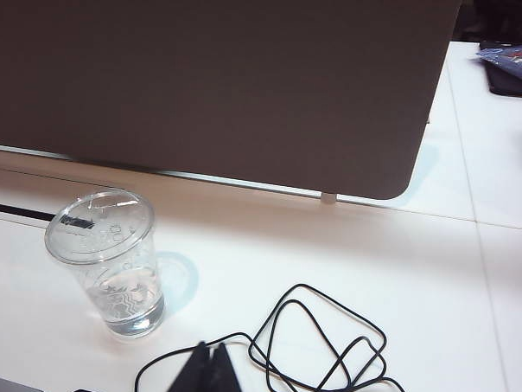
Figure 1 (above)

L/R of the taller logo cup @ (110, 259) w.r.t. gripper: Left
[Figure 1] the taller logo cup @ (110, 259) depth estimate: 0.332 m
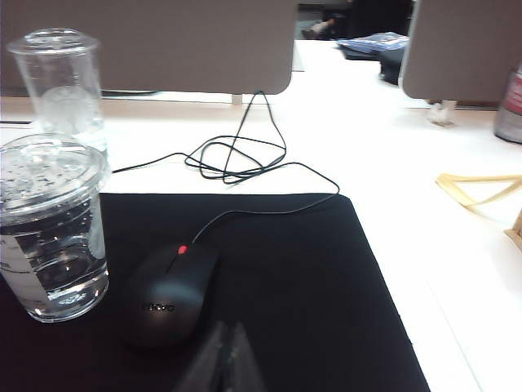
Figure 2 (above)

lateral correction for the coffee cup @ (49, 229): Left
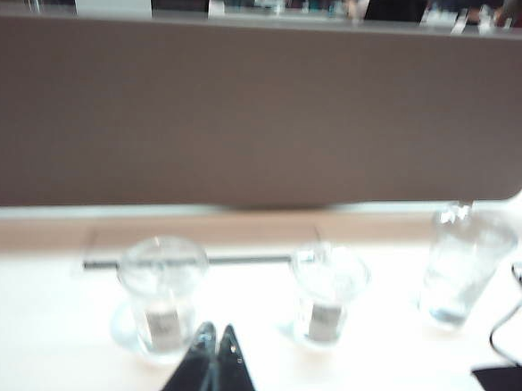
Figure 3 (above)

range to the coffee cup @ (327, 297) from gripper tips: 0.366 m
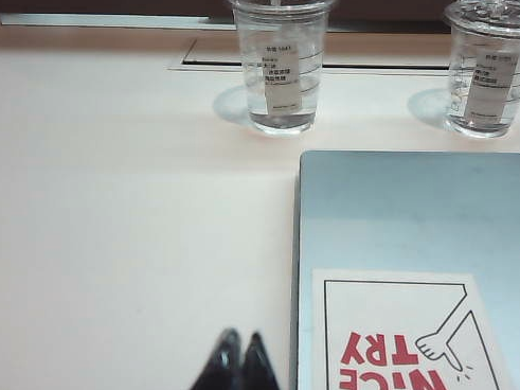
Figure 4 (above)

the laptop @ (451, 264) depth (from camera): 0.281 m
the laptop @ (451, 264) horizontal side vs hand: Right
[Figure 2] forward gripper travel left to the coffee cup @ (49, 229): 0.115 m
